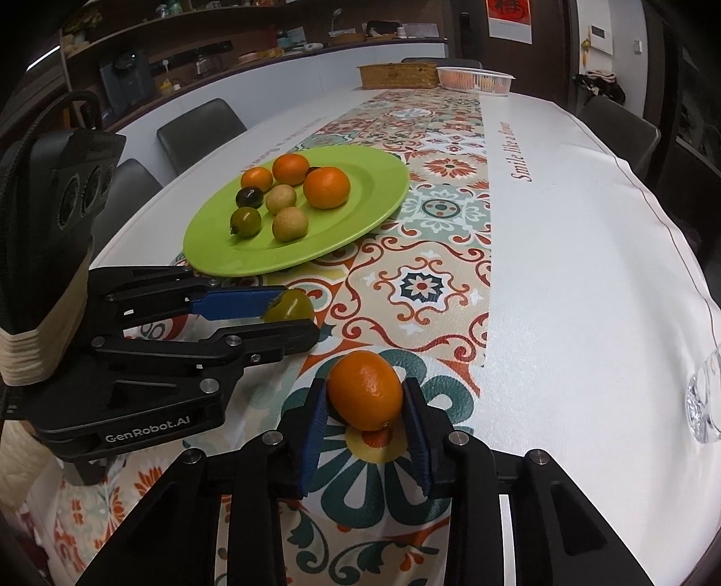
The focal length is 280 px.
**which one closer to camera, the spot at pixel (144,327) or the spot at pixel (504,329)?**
The spot at pixel (504,329).

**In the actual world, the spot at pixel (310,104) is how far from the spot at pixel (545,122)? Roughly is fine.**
66 cm.

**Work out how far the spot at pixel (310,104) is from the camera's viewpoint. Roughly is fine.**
67 cm.

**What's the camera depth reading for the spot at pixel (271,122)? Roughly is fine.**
58 cm.

